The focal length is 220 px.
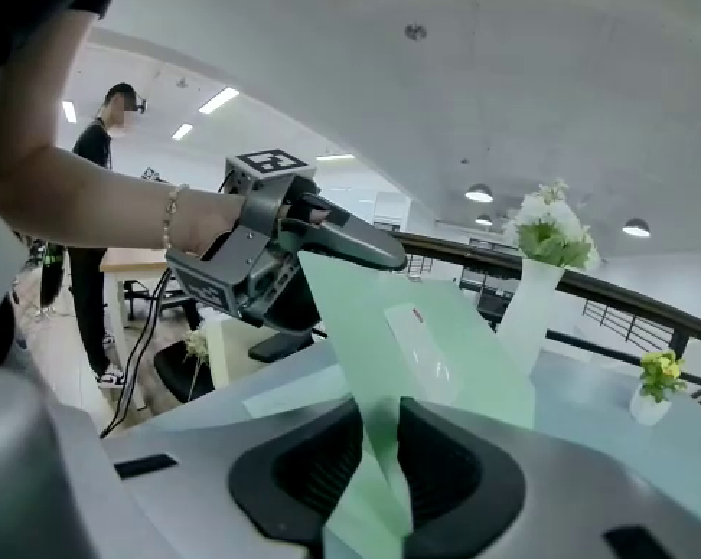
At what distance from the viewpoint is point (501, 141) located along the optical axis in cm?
288.9

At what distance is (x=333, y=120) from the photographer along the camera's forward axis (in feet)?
8.52

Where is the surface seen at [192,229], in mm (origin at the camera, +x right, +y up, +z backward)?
(-131, 42, -163)

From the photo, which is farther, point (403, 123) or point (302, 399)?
point (403, 123)

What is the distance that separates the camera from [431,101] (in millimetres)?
2639

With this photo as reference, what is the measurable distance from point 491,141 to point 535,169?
1.09 meters

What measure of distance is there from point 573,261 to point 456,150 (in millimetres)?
4353

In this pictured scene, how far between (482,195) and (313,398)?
4.36 metres

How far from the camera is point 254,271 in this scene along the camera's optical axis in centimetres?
14.9

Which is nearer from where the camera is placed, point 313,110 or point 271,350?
point 271,350

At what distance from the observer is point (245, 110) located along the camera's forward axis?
339.0 centimetres

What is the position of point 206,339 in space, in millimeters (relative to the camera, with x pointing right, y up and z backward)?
(-418, -164, -573)

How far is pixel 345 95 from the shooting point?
2.34 metres

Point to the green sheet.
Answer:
(486, 375)

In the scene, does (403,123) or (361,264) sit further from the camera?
(403,123)

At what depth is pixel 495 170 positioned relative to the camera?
3.55 metres

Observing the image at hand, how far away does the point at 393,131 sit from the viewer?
3181 millimetres

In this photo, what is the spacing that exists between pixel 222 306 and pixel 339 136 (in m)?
3.42
